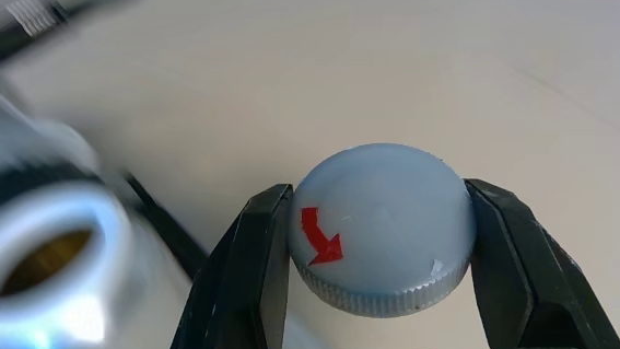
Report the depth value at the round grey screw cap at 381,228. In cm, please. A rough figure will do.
11 centimeters

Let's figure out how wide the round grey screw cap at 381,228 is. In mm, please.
50 millimeters

